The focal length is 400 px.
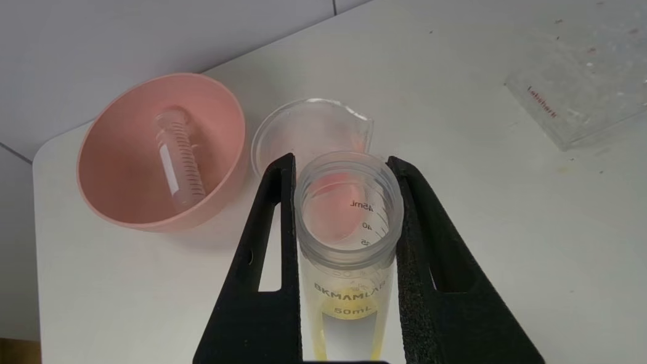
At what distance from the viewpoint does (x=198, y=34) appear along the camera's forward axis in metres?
0.419

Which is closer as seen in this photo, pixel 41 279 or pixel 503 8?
pixel 41 279

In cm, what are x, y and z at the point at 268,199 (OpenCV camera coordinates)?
(-1.6, 0.5, 11.2)

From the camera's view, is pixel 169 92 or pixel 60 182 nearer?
pixel 169 92

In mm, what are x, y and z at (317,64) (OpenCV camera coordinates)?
(-7, -130, 441)

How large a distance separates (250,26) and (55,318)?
1.161ft

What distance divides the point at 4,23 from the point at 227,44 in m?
0.204

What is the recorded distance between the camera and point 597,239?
32.0cm

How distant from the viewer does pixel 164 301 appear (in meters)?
0.349

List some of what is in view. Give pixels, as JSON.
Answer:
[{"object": "clear tube", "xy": [177, 155]}]

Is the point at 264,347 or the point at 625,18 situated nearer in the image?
the point at 264,347

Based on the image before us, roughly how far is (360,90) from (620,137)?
0.773 ft

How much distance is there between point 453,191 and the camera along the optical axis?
1.164 ft

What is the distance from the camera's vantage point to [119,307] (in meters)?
0.353

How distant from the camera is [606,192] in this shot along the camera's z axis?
0.335 metres

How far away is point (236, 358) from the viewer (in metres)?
0.067

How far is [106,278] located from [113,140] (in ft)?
0.430

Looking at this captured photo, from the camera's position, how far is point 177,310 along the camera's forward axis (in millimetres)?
344
